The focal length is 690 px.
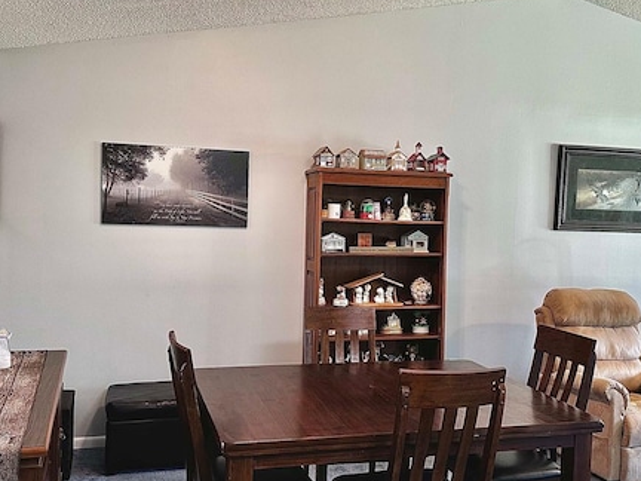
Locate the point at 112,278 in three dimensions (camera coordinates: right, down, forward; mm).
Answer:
(-1293, 234, 4271)

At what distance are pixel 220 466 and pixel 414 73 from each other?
306 centimetres

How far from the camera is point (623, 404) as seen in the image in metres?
3.97

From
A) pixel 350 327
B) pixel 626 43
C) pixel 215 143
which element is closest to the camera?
pixel 350 327

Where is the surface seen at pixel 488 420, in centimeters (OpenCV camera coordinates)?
(62, 67, 258)

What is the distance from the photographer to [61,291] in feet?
13.8

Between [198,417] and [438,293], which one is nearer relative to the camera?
[198,417]

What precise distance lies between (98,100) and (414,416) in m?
2.79

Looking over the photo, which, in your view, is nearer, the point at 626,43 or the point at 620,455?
the point at 620,455

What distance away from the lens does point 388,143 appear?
4749 millimetres

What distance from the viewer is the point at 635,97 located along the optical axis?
5.29m

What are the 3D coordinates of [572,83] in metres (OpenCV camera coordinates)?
(1.85, -1.16, 5.13)

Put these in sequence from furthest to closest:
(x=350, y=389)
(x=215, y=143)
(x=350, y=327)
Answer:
1. (x=215, y=143)
2. (x=350, y=327)
3. (x=350, y=389)

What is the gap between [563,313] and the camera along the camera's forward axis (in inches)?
179

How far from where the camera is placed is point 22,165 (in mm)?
4079

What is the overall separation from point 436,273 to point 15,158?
276 centimetres

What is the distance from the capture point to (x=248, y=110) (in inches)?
175

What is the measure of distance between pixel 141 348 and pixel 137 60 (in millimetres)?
1792

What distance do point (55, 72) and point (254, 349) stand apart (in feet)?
6.96

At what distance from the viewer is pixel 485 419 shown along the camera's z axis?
265 centimetres

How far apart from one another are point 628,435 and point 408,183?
1.94 metres

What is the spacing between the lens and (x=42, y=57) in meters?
4.07

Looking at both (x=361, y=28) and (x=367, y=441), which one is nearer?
(x=367, y=441)
